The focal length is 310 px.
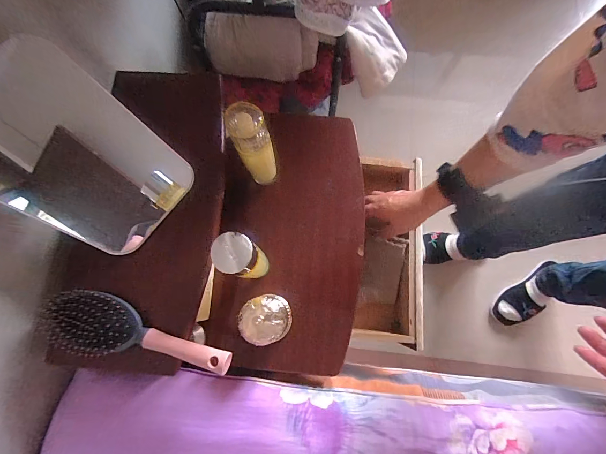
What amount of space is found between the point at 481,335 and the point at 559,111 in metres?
0.924

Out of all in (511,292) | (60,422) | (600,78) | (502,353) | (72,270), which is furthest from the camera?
(502,353)

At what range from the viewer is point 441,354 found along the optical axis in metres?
1.024

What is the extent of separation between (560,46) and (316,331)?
0.439 meters

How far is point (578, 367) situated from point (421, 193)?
0.930 meters

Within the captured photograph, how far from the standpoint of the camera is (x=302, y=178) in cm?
50.6

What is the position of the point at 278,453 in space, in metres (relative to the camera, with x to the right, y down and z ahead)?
(-0.030, 0.283, 0.381)

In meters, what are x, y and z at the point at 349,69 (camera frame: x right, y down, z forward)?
(0.108, -0.365, 0.709)

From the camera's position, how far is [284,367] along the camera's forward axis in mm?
442

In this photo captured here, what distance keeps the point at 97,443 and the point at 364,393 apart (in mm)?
357

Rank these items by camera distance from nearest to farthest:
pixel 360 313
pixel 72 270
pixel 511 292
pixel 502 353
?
1. pixel 72 270
2. pixel 360 313
3. pixel 511 292
4. pixel 502 353

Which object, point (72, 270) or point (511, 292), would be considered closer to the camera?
point (72, 270)

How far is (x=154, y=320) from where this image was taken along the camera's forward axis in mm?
391

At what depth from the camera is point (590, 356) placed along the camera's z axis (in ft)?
1.145

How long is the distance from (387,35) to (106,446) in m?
0.827

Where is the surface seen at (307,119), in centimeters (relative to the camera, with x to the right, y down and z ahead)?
(0.8, -18.7, 52.9)

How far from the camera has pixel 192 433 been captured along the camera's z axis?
1.270 ft

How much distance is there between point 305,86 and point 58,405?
2.326 feet

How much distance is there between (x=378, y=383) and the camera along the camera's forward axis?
0.482 meters

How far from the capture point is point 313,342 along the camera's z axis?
0.452 m

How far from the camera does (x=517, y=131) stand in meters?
0.355

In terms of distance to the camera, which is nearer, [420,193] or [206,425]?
[206,425]

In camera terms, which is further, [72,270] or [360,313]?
[360,313]
